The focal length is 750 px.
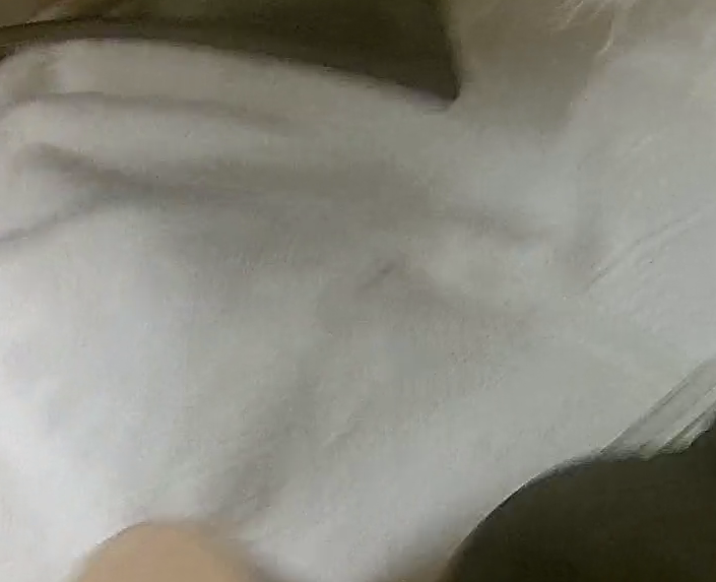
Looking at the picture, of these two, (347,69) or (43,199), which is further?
(43,199)

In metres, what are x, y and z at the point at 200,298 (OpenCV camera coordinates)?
(-0.065, 0.001, 0.311)

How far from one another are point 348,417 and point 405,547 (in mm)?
54

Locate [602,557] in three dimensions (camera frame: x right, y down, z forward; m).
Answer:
(0.060, 0.065, 0.173)

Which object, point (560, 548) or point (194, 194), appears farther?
point (194, 194)

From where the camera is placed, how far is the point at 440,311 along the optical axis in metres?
0.291

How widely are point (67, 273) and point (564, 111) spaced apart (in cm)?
24.5

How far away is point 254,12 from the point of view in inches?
11.99

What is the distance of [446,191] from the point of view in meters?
0.316

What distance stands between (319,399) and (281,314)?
3.7cm

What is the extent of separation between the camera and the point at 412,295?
0.971 feet

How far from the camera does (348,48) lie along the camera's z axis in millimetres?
274

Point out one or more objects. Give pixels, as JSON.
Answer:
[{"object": "black pouch", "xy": [594, 536]}]

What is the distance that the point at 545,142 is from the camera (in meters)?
0.286

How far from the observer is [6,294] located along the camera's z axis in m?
0.394

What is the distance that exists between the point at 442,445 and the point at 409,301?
5.9 centimetres

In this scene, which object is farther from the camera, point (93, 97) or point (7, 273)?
point (93, 97)

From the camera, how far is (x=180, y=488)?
0.281m
